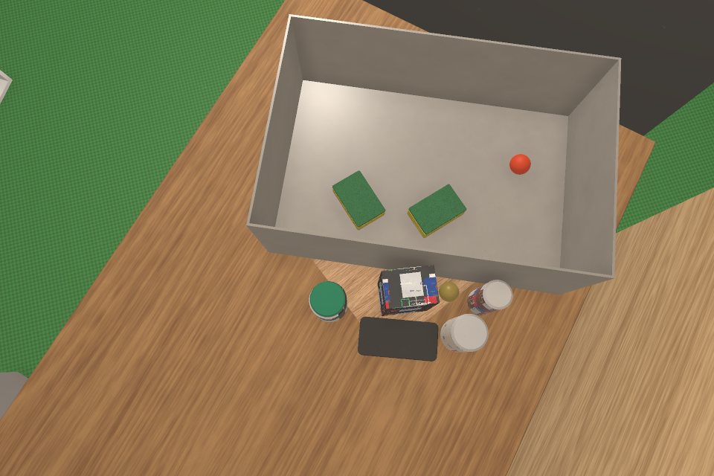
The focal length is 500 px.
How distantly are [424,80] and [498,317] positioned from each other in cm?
51.2

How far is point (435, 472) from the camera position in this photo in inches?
37.22

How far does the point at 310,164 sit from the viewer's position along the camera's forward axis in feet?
3.543

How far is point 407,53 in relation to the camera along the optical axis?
0.973m

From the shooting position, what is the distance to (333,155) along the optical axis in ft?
3.559

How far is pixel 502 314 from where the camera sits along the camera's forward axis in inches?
39.86

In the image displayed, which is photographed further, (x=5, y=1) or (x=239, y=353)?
(x=5, y=1)

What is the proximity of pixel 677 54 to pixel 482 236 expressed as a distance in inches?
20.08

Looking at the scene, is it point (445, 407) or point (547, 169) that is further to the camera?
point (547, 169)

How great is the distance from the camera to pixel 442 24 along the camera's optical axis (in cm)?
124.5

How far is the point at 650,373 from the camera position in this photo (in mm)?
1014

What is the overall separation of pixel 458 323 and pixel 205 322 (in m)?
0.495

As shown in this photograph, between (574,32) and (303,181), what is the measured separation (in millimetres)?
652

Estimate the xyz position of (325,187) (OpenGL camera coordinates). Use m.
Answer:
(-0.067, 0.106, -1.068)

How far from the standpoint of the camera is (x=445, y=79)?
103.9 cm

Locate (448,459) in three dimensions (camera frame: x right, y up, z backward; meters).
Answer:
(0.173, -0.417, -0.951)

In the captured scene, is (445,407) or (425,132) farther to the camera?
(425,132)
